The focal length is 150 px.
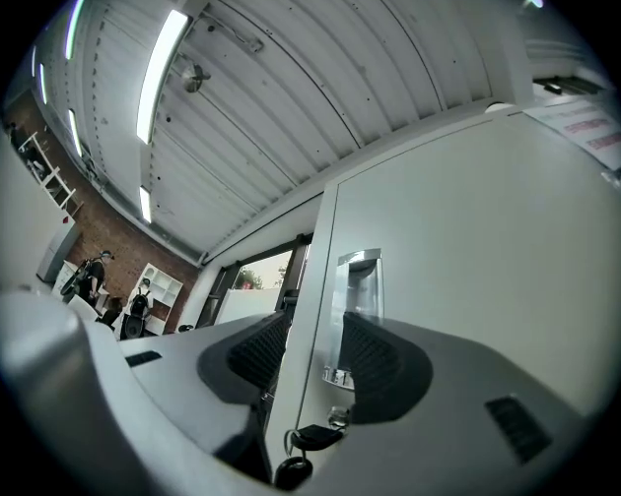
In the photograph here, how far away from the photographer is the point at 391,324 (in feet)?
0.27

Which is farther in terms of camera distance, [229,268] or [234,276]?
[229,268]

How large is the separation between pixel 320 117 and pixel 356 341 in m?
1.36

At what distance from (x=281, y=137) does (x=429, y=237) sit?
4.715 ft

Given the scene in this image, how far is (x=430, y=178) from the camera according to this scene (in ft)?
0.40

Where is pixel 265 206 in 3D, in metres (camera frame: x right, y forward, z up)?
(-0.589, 1.867, 0.547)

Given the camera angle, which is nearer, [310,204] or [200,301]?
[310,204]

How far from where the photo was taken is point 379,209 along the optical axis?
15.0 centimetres

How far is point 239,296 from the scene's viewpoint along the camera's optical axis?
205.8 centimetres

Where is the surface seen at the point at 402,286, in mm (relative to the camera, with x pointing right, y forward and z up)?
(67, 97, -29)

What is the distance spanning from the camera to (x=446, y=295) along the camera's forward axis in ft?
0.24

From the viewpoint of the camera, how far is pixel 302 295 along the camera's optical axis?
15.9cm

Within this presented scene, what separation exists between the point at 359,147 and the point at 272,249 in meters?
1.68

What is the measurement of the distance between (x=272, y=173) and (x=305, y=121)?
63.4 centimetres

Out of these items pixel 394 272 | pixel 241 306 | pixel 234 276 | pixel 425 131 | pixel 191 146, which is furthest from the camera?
pixel 234 276

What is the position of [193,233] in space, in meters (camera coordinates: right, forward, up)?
(-2.725, 2.964, 0.309)

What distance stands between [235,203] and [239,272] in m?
1.36

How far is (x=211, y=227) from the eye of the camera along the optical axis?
258.8 centimetres

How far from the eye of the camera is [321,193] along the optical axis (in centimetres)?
131.2

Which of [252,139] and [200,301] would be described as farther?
[200,301]

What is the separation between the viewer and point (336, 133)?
3.310ft

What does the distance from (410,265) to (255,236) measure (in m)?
2.11

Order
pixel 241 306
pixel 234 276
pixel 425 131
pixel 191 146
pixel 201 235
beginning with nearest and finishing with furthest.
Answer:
1. pixel 425 131
2. pixel 191 146
3. pixel 241 306
4. pixel 234 276
5. pixel 201 235
